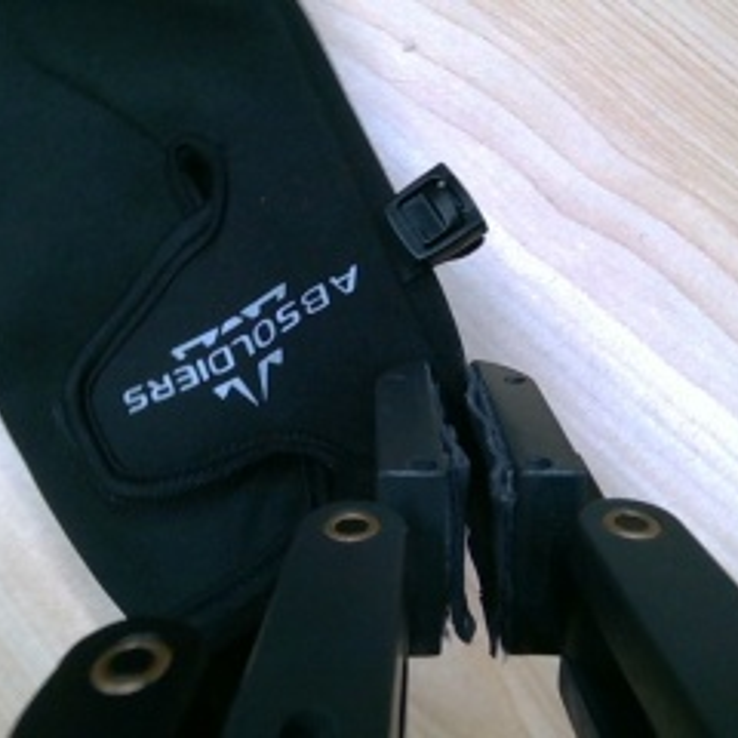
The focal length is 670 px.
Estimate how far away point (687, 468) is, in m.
0.174
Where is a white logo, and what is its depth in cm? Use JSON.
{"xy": [238, 349], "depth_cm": 14.1}
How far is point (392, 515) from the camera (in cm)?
7.4
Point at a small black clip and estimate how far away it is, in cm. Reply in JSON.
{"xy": [435, 222], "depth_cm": 12.0}
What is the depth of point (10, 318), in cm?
16.5
